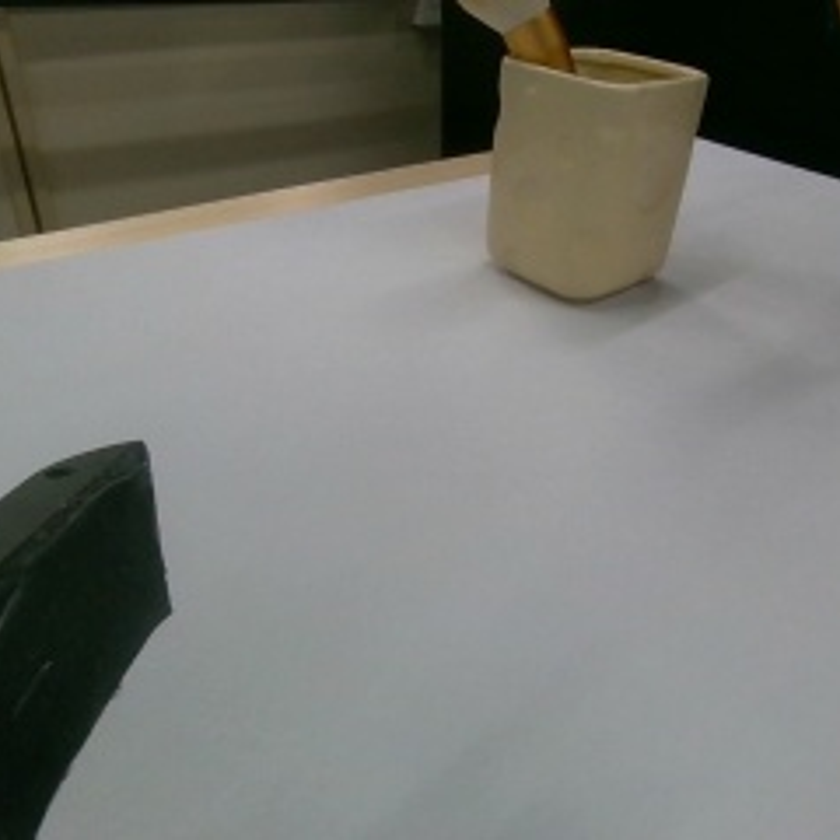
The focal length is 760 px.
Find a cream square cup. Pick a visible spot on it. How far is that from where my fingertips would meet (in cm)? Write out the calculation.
Where the fingertips would meet: at (503, 471), depth ≈ 11.4 cm
Cream square cup: at (593, 131), depth ≈ 34.2 cm
Ahead = object depth − fingertip depth = 34.2 − 11.4 = 22.8 cm
Right of the fingertips ≈ 6.0 cm
Down from the fingertips ≈ -13.8 cm
Straight-line distance = √(ahead² + right² + down²) = √(22.8² + 6.0² + (-13.8)²) = 27.3 cm
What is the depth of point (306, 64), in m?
1.569
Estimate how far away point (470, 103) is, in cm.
140.5
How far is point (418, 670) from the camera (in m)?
0.204
